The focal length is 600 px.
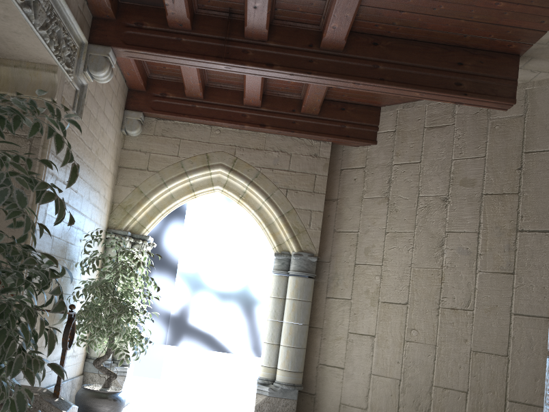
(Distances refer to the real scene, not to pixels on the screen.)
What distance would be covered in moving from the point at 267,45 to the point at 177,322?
4209 mm

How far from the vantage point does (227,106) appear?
616cm

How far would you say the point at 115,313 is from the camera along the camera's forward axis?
4866 millimetres

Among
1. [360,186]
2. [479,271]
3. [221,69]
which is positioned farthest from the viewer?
[360,186]

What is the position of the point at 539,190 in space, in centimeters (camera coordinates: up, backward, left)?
(12, -500, -215)

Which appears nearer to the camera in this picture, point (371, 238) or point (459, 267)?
point (459, 267)

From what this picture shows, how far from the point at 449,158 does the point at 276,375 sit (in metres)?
2.68

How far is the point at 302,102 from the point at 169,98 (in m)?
1.35

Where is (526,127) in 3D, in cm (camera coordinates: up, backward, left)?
(66, -519, -212)

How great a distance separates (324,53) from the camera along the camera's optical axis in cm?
473

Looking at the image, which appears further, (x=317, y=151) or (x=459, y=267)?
(x=317, y=151)

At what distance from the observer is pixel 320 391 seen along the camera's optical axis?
5.94 m

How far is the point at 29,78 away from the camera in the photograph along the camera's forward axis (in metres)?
4.08

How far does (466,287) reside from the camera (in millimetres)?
5205

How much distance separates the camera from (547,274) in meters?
4.79

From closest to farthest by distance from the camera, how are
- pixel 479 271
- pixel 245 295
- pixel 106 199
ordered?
1. pixel 479 271
2. pixel 106 199
3. pixel 245 295

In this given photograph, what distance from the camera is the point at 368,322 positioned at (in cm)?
576

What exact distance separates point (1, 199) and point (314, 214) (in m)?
4.77

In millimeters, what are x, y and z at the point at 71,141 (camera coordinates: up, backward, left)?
(481, -4527, 1524)

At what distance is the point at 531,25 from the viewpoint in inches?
172

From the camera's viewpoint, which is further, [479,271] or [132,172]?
[132,172]

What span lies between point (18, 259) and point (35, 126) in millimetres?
482

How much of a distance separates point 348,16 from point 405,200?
7.09ft
